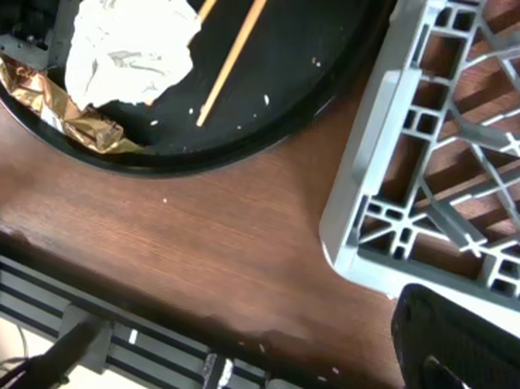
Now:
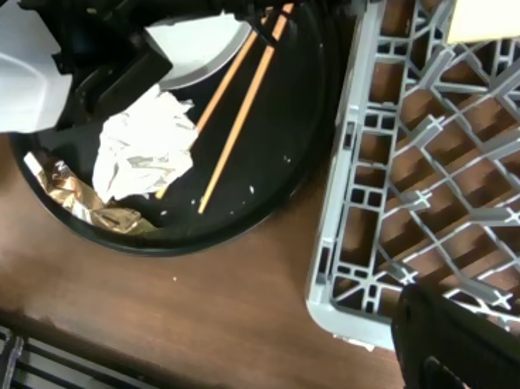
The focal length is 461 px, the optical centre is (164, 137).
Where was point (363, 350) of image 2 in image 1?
[382, 295]
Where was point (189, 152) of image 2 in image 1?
[188, 48]
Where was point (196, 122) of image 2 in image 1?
[198, 8]
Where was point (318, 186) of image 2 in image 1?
[351, 99]
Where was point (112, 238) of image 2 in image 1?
[89, 152]
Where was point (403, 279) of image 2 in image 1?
[444, 226]
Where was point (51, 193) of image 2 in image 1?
[15, 92]
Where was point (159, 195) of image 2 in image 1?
[148, 103]
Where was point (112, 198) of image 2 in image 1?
[90, 105]
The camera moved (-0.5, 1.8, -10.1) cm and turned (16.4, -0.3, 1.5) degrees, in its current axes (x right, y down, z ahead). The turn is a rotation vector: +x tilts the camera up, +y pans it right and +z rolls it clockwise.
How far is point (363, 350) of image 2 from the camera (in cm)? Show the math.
In image 1: (382, 295)
Lens distortion: small
Without the rotation = (382, 295) rotated by (-16.4, 0.3, -1.5) degrees = (426, 457)
Shift in y = 457 - 350 = 107 px
Pixels from centre = 457 - 137 = 320 px
Depth = (focal length * move down - pixels from centre * move ahead) / shift = (461 * 1.8 - 320 * (-10.1)) / 107 = (829.8 - (-3232)) / 107 = 4061.8 / 107 = 38.0 cm
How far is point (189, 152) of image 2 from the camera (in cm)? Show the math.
In image 1: (188, 48)
Lens distortion: small
Without the rotation = (188, 48) rotated by (-16.4, 0.3, -1.5) degrees = (190, 181)
Shift in y = 181 - 152 = 29 px
Pixels from centre = 181 - 137 = 44 px
Depth = (focal length * move down - pixels from centre * move ahead) / shift = (461 * 1.8 - 44 * (-10.1)) / 29 = (829.8 - (-444.4)) / 29 = 1274.2 / 29 = 43.9 cm
